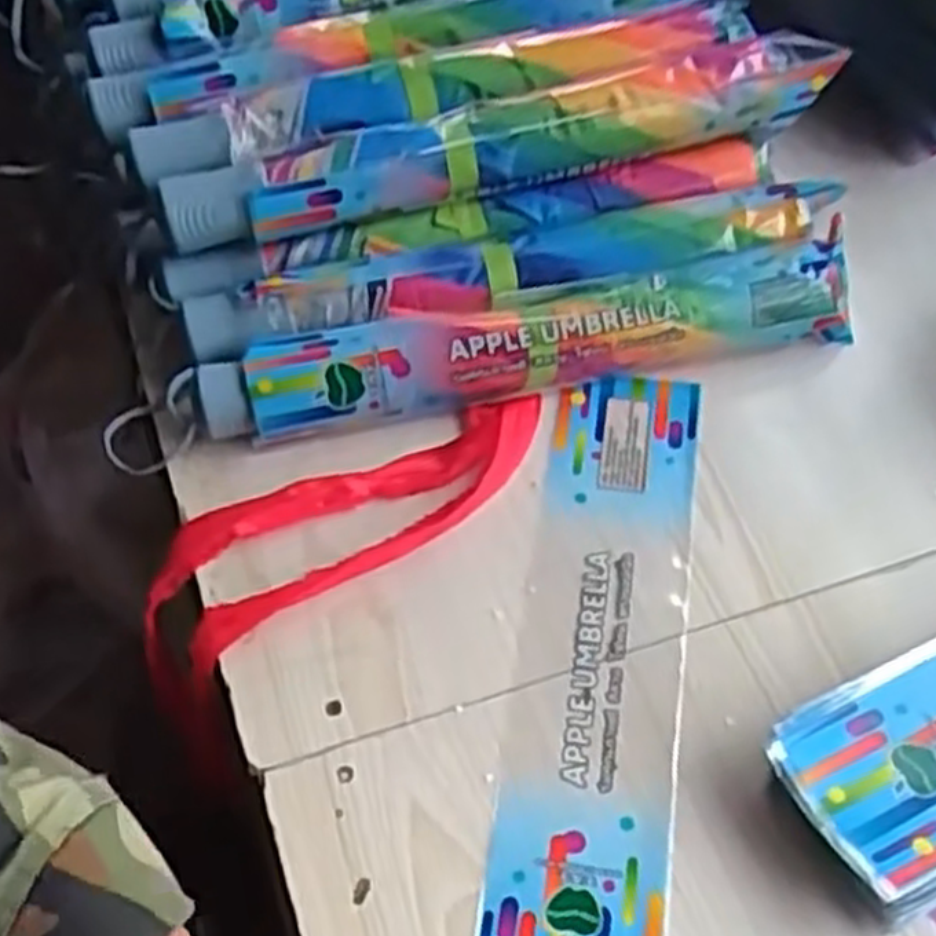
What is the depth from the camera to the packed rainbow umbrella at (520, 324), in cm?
56.4
